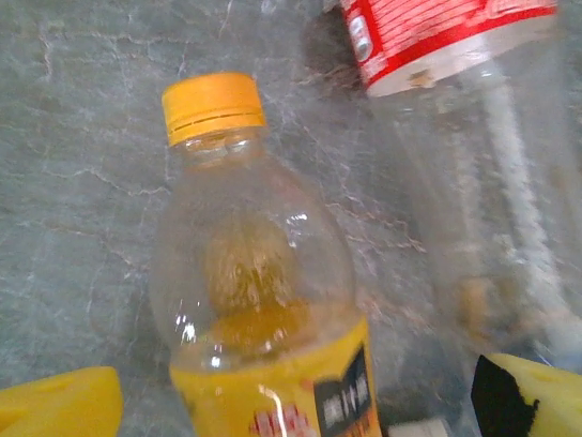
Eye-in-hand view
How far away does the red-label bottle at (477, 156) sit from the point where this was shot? The depth is 138 millimeters.
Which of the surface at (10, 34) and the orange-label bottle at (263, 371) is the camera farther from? The surface at (10, 34).
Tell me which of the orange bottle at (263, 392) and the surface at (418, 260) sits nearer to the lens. Should be the orange bottle at (263, 392).
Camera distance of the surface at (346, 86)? It's roughly 172 millimeters from the lens.
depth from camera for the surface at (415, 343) 177 millimeters, roughly.
